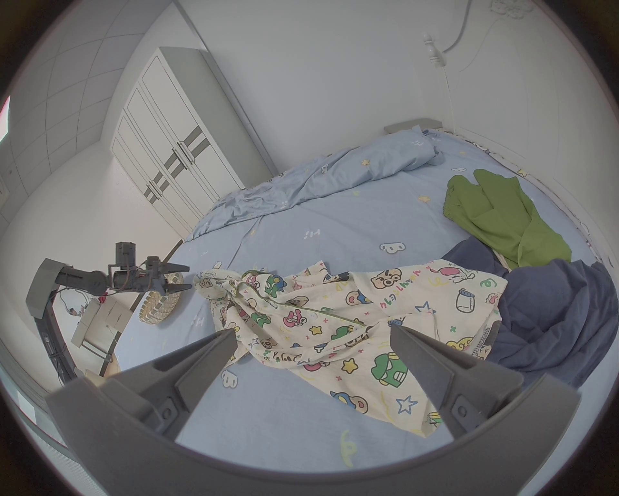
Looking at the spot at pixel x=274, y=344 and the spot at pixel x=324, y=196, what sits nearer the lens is the spot at pixel x=274, y=344.
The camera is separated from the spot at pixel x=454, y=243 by 26.4 centimeters.
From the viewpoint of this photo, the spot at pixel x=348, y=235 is 41.3 centimeters away.
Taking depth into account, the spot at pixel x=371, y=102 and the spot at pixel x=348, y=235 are 138.8 centimeters apart.
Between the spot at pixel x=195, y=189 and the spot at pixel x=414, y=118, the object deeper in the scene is the spot at pixel x=195, y=189.
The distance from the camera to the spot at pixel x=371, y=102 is 104.6 centimeters.
